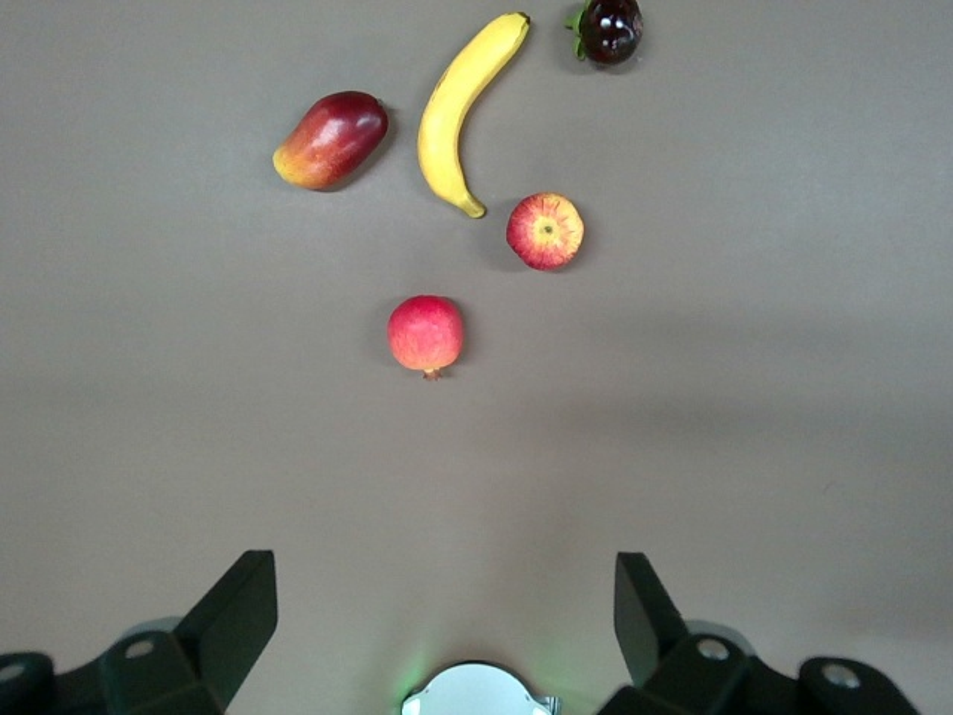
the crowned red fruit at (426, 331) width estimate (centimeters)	8
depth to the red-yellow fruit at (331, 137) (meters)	0.54
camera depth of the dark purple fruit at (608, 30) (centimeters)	51
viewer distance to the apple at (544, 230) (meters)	0.54
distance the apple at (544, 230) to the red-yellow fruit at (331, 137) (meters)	0.22
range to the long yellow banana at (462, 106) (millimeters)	552
